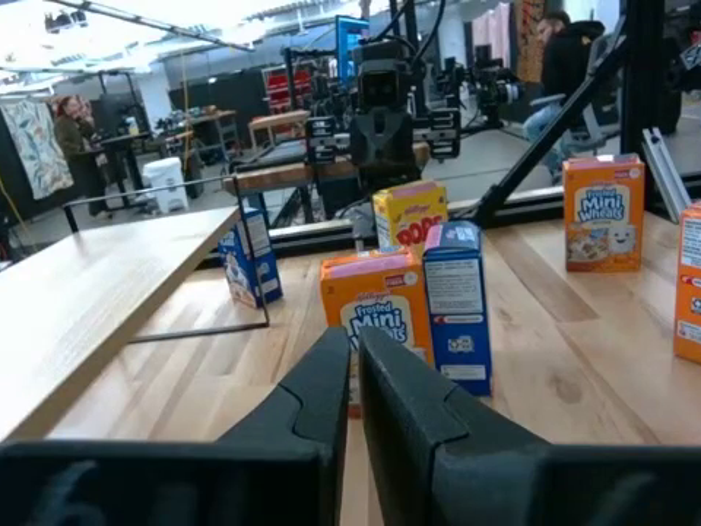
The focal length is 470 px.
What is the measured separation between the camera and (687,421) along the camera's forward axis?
329mm

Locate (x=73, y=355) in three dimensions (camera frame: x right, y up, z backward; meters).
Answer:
(-0.139, -0.047, -0.225)

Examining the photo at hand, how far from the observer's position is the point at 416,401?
71 mm

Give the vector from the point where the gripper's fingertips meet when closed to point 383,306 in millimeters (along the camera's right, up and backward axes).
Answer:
(21, -11, -235)

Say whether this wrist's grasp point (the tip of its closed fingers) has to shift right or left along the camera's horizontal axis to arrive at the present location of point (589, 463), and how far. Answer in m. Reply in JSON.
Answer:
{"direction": "right", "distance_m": 0.016}

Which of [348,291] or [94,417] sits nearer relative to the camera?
[348,291]

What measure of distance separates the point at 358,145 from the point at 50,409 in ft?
1.398

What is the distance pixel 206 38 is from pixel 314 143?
4.161m

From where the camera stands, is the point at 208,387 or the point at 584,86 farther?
the point at 584,86

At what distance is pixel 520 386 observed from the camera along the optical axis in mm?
387

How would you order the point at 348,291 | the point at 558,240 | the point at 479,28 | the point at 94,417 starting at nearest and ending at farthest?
the point at 348,291
the point at 94,417
the point at 558,240
the point at 479,28

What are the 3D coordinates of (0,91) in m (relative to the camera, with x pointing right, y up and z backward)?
(-3.117, 1.533, -3.961)

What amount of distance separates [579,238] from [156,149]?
14.288 ft

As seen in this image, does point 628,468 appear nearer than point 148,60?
Yes

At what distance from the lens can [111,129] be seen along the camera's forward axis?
417.2 cm

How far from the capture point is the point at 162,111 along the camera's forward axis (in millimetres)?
4249

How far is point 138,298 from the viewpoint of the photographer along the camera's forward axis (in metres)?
0.288

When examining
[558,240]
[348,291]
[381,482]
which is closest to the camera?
[381,482]

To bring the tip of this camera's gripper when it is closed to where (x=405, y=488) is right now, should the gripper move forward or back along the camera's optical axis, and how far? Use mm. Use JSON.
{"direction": "back", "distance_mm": 38}

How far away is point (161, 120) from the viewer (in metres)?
4.178

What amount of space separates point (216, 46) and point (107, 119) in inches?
47.17

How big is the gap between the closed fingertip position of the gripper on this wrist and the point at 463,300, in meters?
0.254

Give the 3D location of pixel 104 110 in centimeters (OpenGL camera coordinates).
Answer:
(-223.4, 138.6, -412.1)

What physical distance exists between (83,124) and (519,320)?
4682mm

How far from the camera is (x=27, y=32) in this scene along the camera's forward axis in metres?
3.837

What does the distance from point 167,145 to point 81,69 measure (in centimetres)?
100.3

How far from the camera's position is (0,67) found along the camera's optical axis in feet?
12.590
